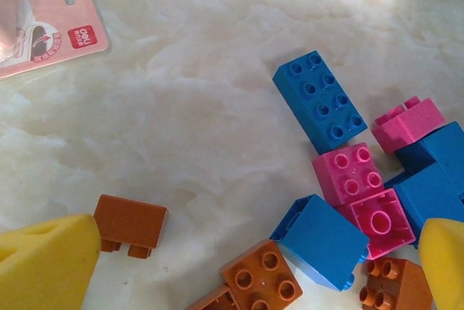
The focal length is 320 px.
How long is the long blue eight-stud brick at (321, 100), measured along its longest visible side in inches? 2.4 in
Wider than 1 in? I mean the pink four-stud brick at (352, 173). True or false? True
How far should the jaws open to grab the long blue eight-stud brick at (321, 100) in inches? 1.4 in
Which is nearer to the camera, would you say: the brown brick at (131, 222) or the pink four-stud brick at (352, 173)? The brown brick
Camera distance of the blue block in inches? 6.5 in
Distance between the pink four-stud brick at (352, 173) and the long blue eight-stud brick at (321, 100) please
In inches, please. 1.9 in
